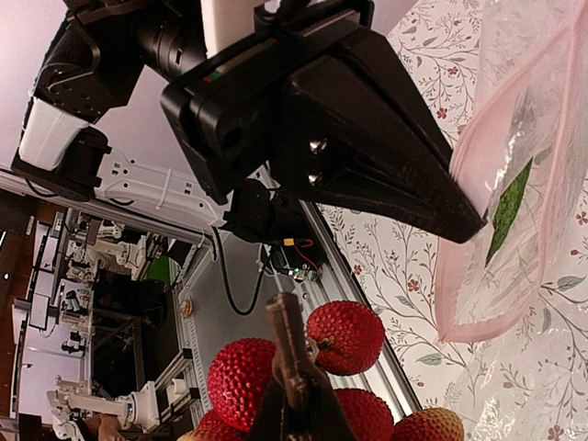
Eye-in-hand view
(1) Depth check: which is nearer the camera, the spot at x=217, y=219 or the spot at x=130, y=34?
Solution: the spot at x=130, y=34
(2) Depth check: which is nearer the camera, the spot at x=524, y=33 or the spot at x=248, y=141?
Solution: the spot at x=248, y=141
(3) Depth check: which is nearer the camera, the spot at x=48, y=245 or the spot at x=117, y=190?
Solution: the spot at x=117, y=190
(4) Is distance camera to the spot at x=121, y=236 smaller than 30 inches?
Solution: no
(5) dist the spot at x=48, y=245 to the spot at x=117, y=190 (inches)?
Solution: 156.6 inches
